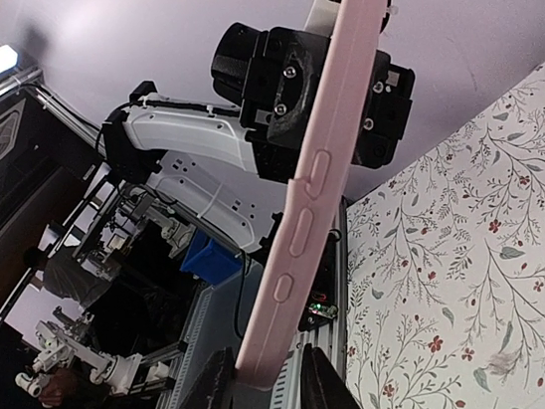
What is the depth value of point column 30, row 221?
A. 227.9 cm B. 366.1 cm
B

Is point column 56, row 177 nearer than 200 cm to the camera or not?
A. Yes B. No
B

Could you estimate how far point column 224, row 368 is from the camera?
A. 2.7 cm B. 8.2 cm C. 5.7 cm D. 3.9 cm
B

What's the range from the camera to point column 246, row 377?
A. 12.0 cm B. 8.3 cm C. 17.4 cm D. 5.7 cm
B

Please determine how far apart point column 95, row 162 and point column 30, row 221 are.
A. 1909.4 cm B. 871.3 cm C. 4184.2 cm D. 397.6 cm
D

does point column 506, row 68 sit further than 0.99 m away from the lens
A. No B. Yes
A

